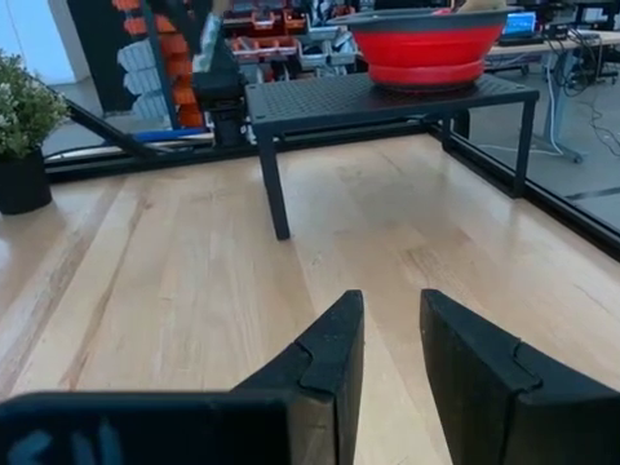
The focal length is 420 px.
Of the point at <479, 323> and the point at <51, 331>, the one farther from the camera is the point at <51, 331>.
As far as I can tell, the point at <215, 317> is 380 millimetres from the camera.
The camera sees the point at <13, 346> at a depth of 375 millimetres.
As the crow flies, the point at <51, 331> to the point at <479, 323> is 410 millimetres.
The depth gap between the point at <47, 310> and the farther point at <18, 227> is 168 millimetres.
As far as I can tell, the point at <388, 114> is 430 millimetres from the camera.
